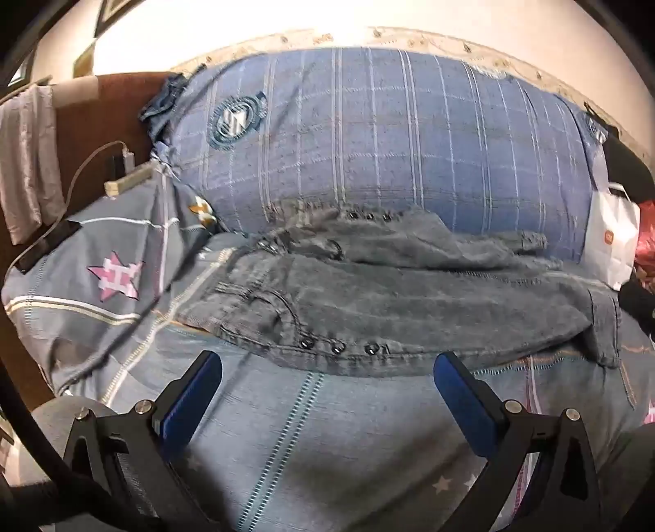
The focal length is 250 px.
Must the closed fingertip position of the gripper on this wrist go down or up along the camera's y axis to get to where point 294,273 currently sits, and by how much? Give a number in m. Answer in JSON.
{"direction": "up", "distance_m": 0.042}

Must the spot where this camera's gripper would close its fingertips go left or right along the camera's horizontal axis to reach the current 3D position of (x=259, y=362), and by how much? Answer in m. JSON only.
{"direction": "left", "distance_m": 0.065}

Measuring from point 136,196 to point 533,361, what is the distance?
72.3cm

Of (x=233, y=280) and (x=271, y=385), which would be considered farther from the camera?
(x=233, y=280)

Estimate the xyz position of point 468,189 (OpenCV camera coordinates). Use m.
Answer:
(0.278, -0.178, 0.416)

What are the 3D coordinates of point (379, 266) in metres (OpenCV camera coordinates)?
(0.069, -0.019, 0.325)

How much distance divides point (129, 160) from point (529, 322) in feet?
2.75

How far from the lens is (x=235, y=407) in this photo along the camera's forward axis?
0.627ft

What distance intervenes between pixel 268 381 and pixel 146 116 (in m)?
0.74

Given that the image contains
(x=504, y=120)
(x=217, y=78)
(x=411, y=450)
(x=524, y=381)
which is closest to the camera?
(x=411, y=450)

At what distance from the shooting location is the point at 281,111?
0.42 m

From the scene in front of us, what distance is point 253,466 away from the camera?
5.93 inches

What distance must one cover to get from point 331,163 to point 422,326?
34.6 cm

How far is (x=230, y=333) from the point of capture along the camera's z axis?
0.23 metres

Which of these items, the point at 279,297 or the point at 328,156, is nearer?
the point at 279,297

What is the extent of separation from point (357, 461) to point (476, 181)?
0.50 m

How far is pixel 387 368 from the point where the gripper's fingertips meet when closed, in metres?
0.11

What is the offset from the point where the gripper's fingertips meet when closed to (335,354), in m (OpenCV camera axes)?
(0.008, 0.032, 0.090)

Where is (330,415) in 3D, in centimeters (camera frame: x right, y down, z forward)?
(0.4, 11.1, 18.7)

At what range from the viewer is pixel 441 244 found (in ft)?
1.11

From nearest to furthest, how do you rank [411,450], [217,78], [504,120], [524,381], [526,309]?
[411,450], [524,381], [526,309], [504,120], [217,78]

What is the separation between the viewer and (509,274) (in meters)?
0.33

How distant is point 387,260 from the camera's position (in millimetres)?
329

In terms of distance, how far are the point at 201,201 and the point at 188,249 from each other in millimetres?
144

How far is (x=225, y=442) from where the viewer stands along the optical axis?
0.16m

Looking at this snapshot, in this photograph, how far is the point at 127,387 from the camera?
0.635 feet

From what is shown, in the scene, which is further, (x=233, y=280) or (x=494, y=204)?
(x=494, y=204)
